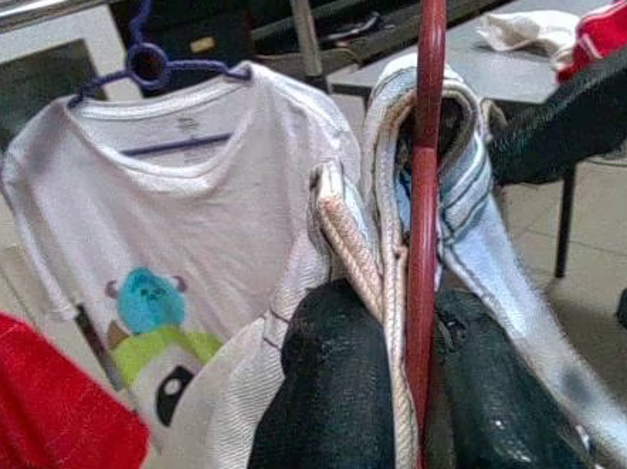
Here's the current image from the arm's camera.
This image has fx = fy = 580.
> Which one is closer to the lens, pixel column 39, row 275 or pixel column 603, row 78, in this image?
(a) pixel column 39, row 275 (b) pixel column 603, row 78
b
> How far from the camera would you say pixel column 467, row 104 is?
(a) 20.7 cm (b) 43.6 cm (c) 9.8 cm (d) 92.1 cm
c
> Is pixel column 433, row 264 at a shallower depth than pixel column 274, row 99?
(a) Yes (b) No
a
> closer one? pixel column 82, row 125 / pixel column 422, row 286
(a) pixel column 422, row 286 (b) pixel column 82, row 125
a
